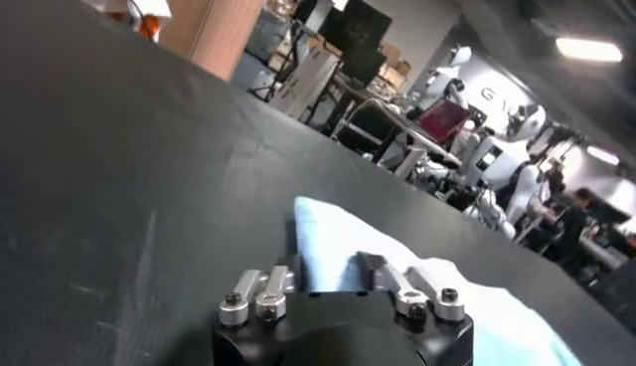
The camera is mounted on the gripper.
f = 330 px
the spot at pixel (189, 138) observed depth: 12.0 in
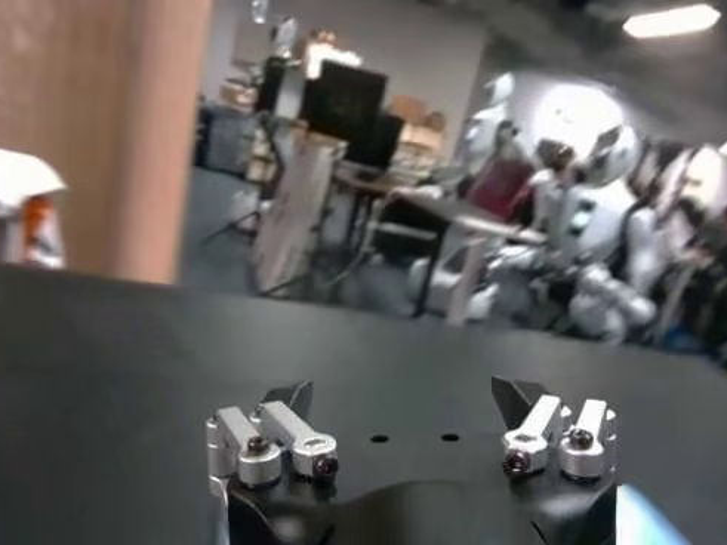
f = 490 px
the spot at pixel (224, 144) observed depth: 226.1 in
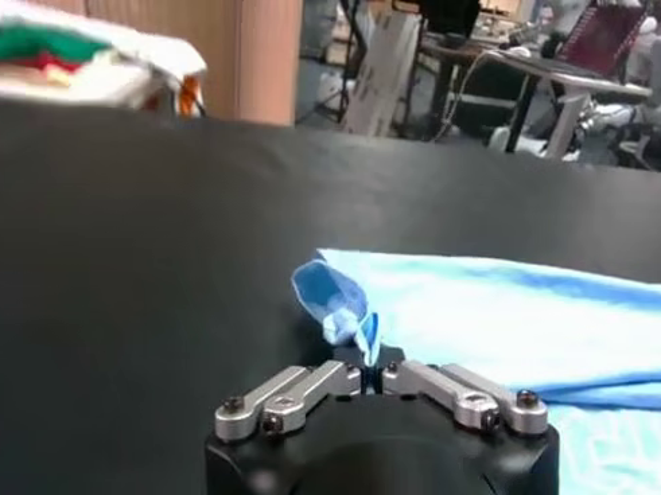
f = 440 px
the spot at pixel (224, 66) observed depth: 68.6 in
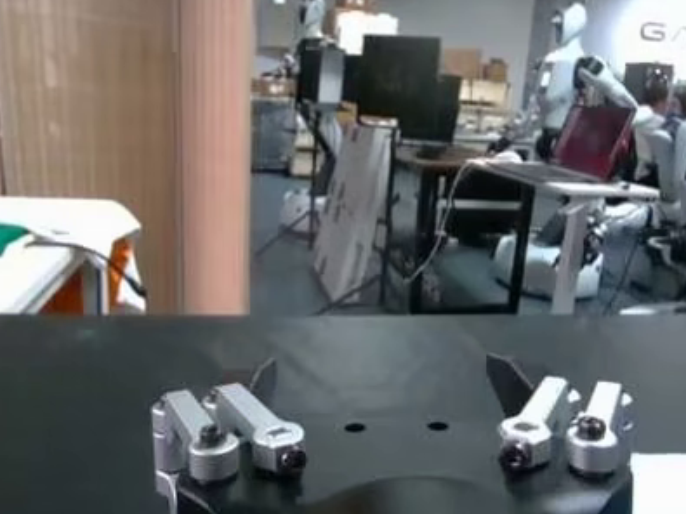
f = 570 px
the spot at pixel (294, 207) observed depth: 157.2 in
